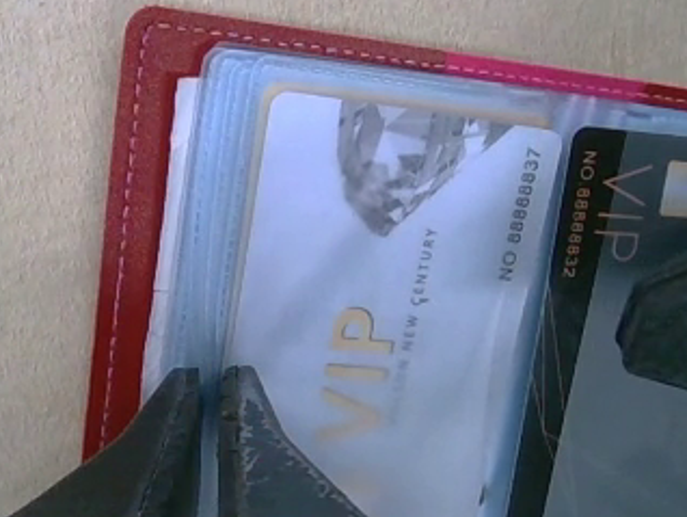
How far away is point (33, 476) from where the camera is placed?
0.499 feet

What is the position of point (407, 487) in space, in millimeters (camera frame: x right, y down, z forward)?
(12, 44, 164)

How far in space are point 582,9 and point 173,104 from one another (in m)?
0.085

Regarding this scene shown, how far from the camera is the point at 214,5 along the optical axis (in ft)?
0.482

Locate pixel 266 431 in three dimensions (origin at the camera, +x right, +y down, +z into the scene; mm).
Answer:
(-10, 22, 109)

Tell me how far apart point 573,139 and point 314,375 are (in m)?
0.065

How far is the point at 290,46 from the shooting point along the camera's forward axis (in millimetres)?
150

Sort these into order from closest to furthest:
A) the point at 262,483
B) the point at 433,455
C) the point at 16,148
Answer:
the point at 262,483
the point at 16,148
the point at 433,455

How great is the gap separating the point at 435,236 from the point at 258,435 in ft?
0.192

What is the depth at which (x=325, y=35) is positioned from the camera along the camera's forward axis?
0.154 m

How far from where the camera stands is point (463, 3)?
163 millimetres

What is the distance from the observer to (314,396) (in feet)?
0.503

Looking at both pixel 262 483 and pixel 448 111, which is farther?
pixel 448 111

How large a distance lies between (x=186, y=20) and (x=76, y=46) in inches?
0.77

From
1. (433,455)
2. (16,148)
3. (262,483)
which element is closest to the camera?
(262,483)

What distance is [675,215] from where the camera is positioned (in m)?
0.173

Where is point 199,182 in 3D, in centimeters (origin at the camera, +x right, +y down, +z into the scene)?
(-2.5, -1.3, 14.2)

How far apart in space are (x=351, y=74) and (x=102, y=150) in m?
0.045

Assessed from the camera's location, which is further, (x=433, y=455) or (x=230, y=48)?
(x=433, y=455)

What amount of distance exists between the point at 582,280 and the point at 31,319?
0.344 ft

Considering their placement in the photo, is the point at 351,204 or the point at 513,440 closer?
the point at 351,204

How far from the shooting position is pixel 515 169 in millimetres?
154

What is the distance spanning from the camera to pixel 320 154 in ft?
0.468
